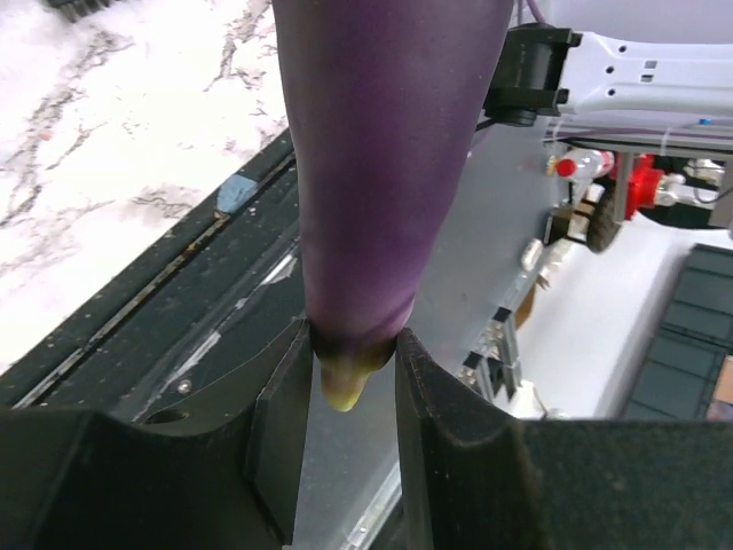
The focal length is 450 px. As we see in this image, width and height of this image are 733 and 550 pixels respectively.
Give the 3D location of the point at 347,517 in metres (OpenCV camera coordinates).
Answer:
(-0.031, 0.339, 0.639)

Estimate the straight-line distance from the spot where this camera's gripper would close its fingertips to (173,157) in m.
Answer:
0.230

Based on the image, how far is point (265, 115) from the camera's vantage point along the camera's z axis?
0.354 meters

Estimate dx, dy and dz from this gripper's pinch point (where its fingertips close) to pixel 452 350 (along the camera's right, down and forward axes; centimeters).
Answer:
(14.5, 9.6, 59.5)

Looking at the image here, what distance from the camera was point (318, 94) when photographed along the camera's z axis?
89 millimetres

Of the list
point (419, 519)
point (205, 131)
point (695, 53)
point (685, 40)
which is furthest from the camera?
point (685, 40)

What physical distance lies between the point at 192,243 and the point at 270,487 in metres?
0.292

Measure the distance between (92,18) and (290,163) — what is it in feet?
0.560

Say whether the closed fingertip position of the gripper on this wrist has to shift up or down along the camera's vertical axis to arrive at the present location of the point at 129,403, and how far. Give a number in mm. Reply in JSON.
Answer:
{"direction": "down", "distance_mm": 74}

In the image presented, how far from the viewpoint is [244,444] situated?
0.210 ft

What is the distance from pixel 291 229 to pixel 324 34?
1.097 feet

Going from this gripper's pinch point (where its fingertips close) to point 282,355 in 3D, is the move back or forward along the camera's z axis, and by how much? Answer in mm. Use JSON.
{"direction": "back", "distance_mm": 40}

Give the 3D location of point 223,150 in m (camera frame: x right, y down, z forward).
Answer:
(-0.110, -0.098, 0.336)

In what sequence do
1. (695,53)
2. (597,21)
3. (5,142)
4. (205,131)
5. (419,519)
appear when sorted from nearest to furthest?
(419,519), (5,142), (205,131), (695,53), (597,21)

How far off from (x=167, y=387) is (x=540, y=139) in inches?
27.43

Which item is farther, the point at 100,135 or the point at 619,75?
the point at 619,75

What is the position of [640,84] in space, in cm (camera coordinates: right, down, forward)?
(22.7, -16.4, 37.1)

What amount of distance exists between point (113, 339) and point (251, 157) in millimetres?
169

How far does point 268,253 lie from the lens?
39.6 cm

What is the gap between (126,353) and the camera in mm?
322

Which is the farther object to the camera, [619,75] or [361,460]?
[361,460]

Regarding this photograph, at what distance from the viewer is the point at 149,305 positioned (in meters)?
0.326

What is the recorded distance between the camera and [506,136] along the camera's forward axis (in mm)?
670

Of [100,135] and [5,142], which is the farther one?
[100,135]

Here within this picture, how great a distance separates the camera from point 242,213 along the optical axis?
0.367m

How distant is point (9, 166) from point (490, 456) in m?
0.302

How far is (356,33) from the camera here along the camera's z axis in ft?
0.257
